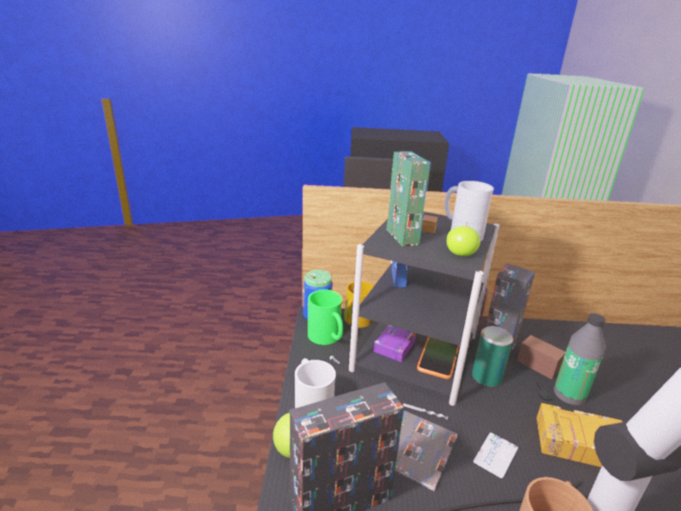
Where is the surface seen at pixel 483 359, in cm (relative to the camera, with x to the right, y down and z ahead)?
(31.1, 22.8, 98.0)

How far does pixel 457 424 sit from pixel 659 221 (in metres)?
0.915

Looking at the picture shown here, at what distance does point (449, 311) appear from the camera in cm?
96.5

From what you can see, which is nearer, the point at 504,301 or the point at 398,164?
the point at 398,164

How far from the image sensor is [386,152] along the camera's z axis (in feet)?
8.481

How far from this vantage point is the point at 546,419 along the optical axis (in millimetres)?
868

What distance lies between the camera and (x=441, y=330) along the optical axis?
90.2 cm

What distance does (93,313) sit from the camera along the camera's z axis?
231.5 centimetres

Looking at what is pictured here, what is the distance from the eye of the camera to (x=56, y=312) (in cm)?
230.8

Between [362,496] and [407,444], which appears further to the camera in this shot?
[407,444]

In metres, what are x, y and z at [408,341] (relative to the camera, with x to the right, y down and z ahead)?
(0.160, 0.204, 1.060)

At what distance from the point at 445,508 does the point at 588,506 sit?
21.4cm

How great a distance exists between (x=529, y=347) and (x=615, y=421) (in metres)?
0.228

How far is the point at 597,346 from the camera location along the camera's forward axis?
35.43 inches

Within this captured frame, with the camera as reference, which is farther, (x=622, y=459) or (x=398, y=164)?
(x=398, y=164)

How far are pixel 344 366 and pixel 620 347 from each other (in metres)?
0.721

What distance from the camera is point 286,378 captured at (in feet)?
3.273

